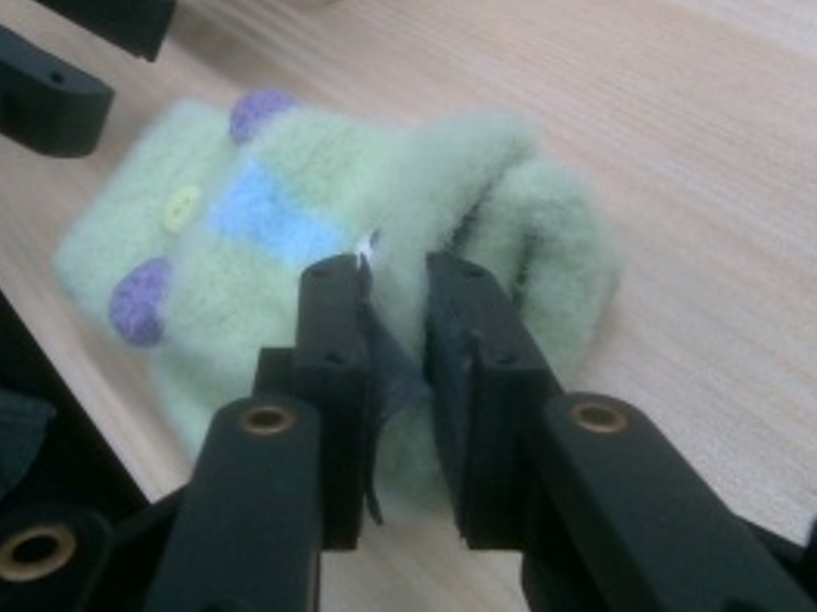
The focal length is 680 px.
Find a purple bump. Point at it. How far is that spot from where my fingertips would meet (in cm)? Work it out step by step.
Where the fingertips would meet: at (381, 303), depth ~ 11.2 cm
Purple bump: at (138, 290), depth ~ 10.6 cm
Forward = object depth - fingertip depth = 10.6 - 11.2 = -0.6 cm
Right of the fingertips ~ -3.9 cm
Down from the fingertips ~ -0.2 cm
Total distance = sqrt(forward**2 + right**2 + down**2) = sqrt((-0.6)**2 + (-3.9)**2 + (-0.2)**2) = 4.0 cm
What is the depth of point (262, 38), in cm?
22.5
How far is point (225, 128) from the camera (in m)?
0.146
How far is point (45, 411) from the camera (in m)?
0.276
